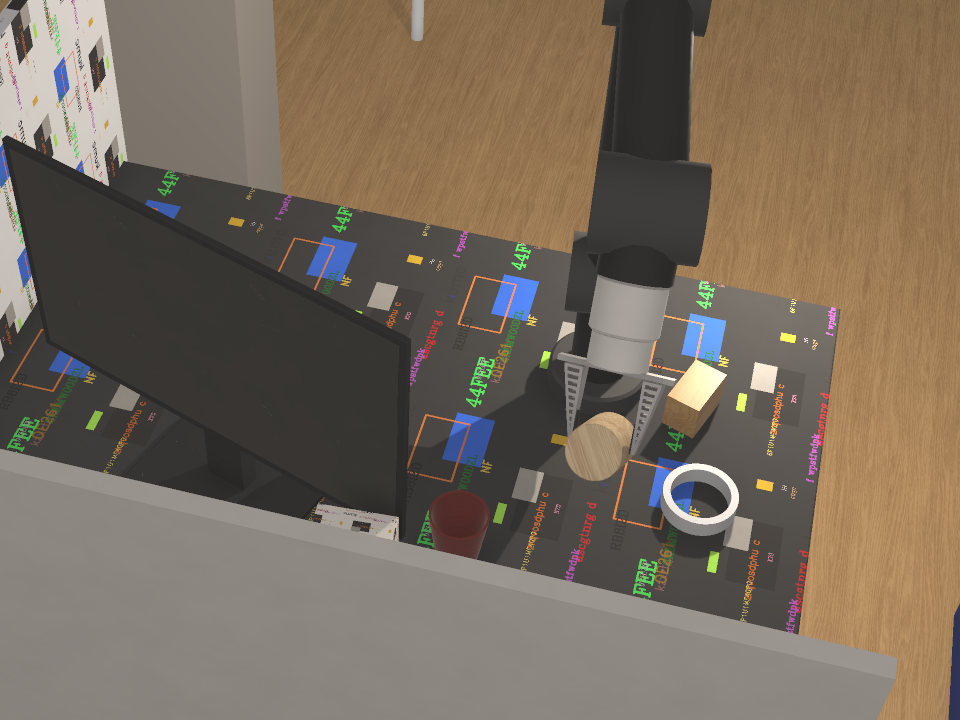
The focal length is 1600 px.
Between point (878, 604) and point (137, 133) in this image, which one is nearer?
point (878, 604)

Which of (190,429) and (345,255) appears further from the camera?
(345,255)

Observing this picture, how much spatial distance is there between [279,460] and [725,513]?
0.55 meters

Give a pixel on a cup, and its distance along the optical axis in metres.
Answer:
(459, 523), 1.933 metres

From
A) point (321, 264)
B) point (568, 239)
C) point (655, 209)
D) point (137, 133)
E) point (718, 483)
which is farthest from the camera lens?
point (568, 239)

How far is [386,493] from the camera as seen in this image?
1773 millimetres

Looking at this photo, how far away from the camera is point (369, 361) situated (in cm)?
163.0

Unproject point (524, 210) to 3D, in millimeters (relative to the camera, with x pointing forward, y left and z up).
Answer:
(3338, -93, 312)

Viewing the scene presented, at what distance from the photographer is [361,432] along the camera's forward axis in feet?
5.65

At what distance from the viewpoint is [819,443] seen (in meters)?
2.09

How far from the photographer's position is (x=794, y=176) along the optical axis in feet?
11.34

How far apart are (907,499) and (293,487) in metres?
1.34

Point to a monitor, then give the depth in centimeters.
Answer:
(217, 351), 178.1 centimeters

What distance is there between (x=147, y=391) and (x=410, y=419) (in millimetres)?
347

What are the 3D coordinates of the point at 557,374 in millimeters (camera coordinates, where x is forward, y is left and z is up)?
(2097, -102, -19)

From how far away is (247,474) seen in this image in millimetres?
1962

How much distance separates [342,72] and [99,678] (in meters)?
2.29

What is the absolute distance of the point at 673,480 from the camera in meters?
2.00

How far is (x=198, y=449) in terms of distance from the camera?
6.607 ft
